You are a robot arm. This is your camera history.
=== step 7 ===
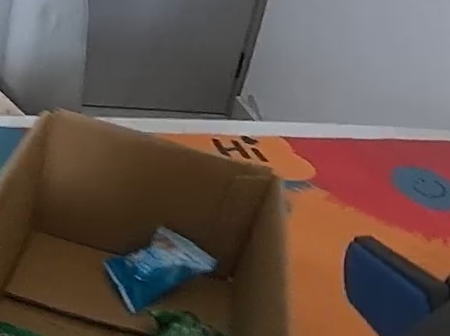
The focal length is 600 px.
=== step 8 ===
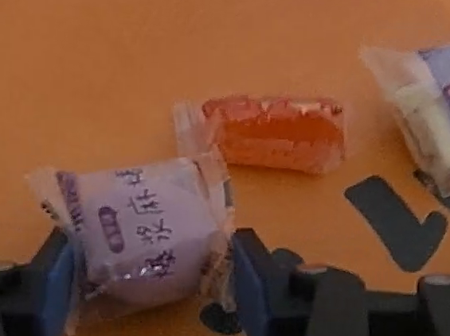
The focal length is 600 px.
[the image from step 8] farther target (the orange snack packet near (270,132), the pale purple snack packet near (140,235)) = The orange snack packet.
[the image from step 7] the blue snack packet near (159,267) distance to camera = 36 centimetres.
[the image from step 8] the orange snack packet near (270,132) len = 6 centimetres.
